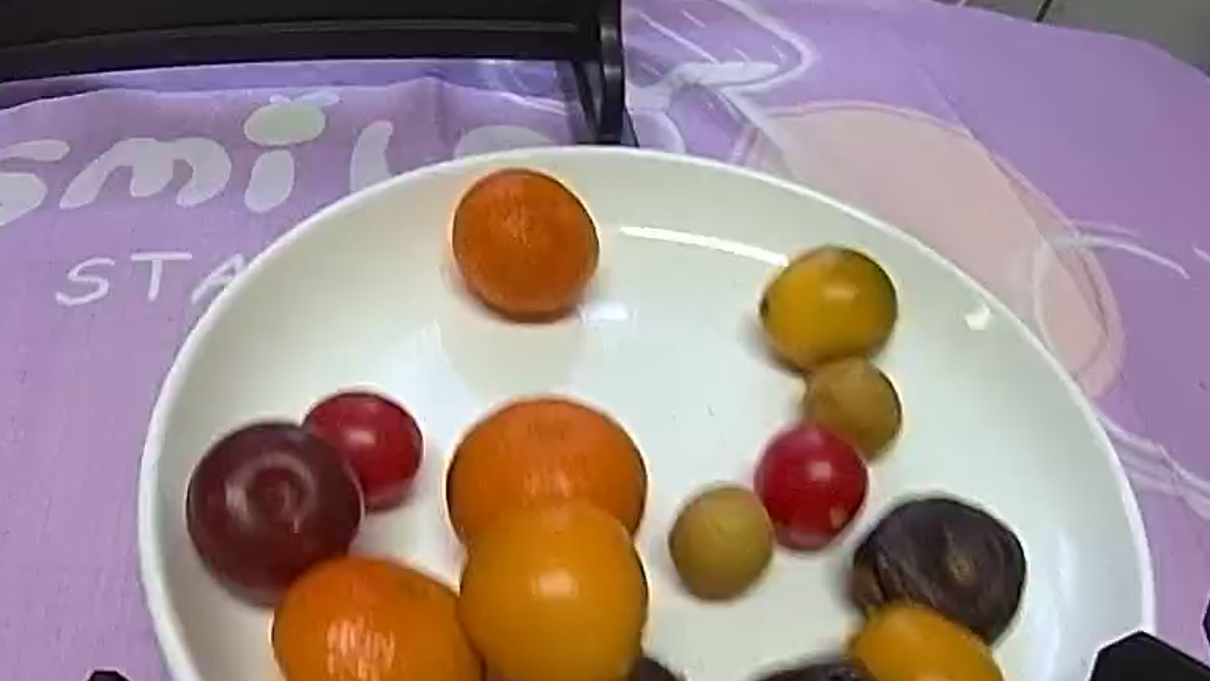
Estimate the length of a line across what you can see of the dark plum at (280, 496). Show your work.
Physical span ≈ 3.8 cm
Edges: (197, 556), (344, 452)
Span in pixels = √((344 - 197)² + (556 - 452)²) = 180 px
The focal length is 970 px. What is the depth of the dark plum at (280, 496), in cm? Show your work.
Distance = focal length × physical span / span in pixels = 970 × 3.8 / 180 = 20.5 cm
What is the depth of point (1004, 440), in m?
0.258
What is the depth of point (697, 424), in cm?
26.9
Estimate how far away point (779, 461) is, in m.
0.229
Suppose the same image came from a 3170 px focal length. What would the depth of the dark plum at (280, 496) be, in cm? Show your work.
Distance = focal length × physical span / span in pixels = 3170 × 3.8 / 180 = 66.9 cm
